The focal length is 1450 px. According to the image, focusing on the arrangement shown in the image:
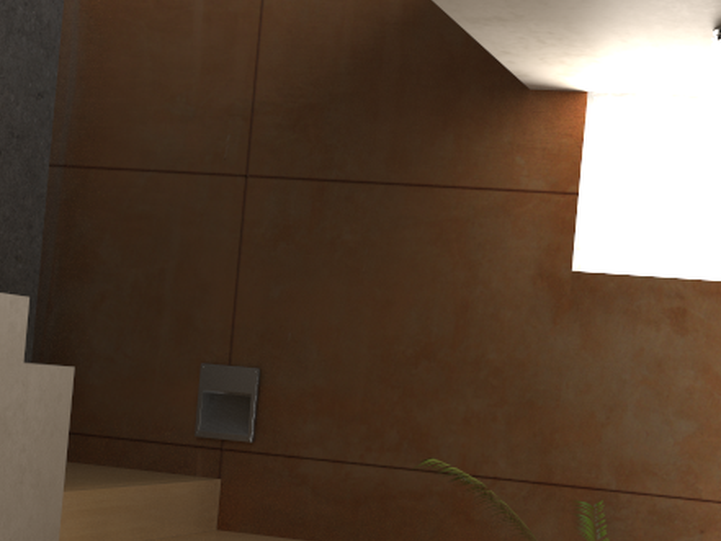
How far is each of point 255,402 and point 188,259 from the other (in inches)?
22.8

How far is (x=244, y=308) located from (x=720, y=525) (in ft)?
6.00

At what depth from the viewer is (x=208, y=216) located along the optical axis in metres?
5.29

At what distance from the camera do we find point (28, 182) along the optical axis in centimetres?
543

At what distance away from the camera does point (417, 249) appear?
500 centimetres

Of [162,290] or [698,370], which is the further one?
[162,290]

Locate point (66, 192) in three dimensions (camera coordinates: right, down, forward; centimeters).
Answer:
(-107, -28, 551)

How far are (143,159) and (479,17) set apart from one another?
1.78 m

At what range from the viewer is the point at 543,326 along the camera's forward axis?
481cm

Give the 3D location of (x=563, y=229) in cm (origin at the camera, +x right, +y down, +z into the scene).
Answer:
(68, -14, 482)

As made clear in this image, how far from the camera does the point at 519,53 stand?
4.41 metres

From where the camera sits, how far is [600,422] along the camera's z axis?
4.71 m

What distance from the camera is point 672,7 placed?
3.71 m

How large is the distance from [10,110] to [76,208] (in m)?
0.42

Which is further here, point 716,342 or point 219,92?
point 219,92

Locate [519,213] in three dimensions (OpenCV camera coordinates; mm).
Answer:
(534, -193, 4881)

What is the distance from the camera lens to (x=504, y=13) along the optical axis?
3.98 m

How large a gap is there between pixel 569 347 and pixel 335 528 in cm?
103

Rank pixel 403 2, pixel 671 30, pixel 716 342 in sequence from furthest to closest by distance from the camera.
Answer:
pixel 403 2
pixel 716 342
pixel 671 30

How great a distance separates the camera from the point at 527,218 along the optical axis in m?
4.87

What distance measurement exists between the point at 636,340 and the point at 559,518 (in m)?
0.64

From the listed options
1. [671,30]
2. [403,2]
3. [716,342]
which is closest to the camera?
[671,30]

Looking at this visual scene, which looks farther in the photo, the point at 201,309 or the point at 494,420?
the point at 201,309
